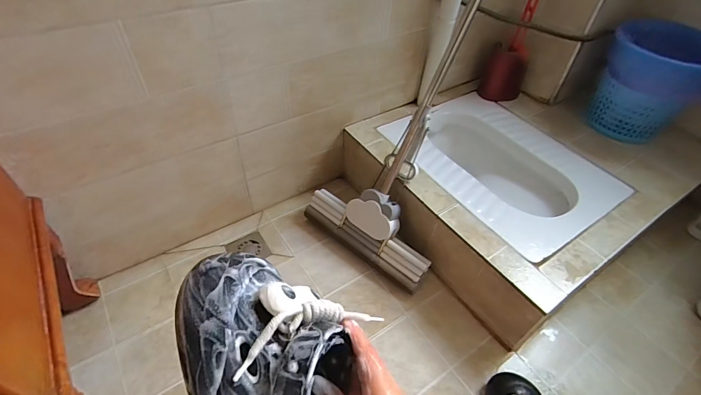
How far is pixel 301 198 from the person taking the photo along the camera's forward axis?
113.7cm

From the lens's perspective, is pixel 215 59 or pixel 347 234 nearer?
pixel 215 59

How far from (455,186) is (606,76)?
2.056ft

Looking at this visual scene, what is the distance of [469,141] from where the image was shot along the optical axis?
120.7 centimetres

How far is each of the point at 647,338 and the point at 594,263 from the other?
261mm

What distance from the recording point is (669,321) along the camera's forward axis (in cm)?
86.9

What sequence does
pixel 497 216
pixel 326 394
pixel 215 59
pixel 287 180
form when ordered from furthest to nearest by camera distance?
pixel 287 180 > pixel 497 216 > pixel 215 59 > pixel 326 394

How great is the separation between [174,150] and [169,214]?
0.652ft

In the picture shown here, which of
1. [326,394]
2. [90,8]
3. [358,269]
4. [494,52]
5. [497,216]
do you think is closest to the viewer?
[326,394]

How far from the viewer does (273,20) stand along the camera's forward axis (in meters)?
0.761

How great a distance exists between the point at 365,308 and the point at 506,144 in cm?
68.2

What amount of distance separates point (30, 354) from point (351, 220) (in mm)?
666

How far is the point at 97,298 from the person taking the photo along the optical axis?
864 millimetres

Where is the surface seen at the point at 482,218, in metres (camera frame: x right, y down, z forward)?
(0.318, 0.050, 0.879)

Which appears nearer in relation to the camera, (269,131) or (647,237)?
(269,131)

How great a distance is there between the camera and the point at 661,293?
0.923m

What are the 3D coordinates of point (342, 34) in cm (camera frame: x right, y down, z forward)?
(-1.8, -39.3, 88.5)

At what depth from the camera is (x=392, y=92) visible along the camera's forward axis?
112.0 cm

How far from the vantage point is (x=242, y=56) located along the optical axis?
77.2 centimetres

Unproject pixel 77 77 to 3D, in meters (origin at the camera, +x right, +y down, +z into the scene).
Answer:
(-0.469, -0.206, 0.629)

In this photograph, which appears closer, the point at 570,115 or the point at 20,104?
the point at 20,104

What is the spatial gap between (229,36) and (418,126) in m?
0.457

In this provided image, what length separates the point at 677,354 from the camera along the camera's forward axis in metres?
0.828
